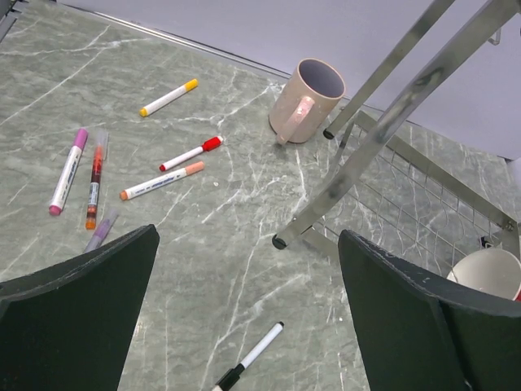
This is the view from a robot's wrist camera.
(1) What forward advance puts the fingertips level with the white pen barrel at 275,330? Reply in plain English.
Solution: Along the gripper's pointing direction, the white pen barrel at 275,330 lies ahead of the fingertips by 41 millimeters.
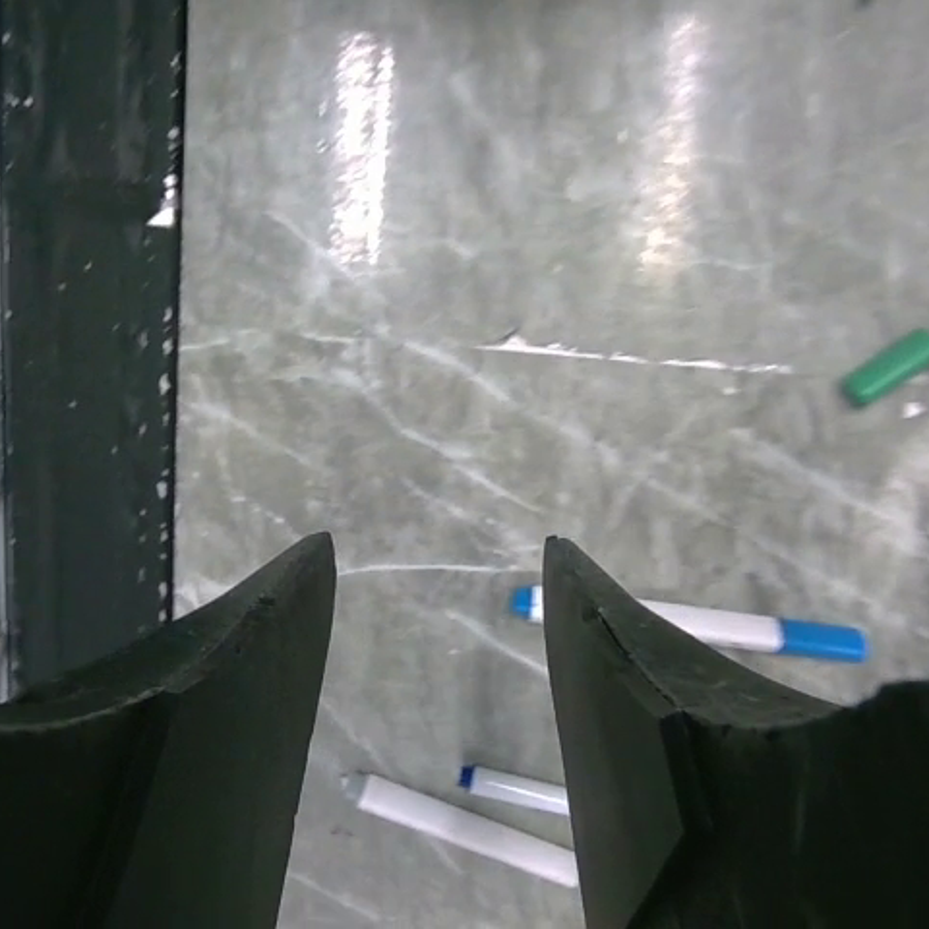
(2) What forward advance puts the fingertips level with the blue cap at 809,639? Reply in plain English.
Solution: Along the gripper's pointing direction, the blue cap at 809,639 lies ahead of the fingertips by 40 millimeters.
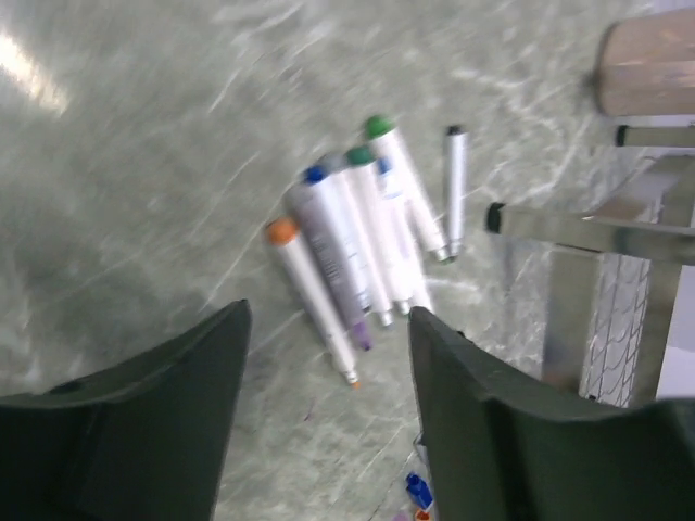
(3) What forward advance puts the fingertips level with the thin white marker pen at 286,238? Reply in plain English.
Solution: Along the gripper's pointing direction, the thin white marker pen at 286,238 lies ahead of the fingertips by 48 millimeters.
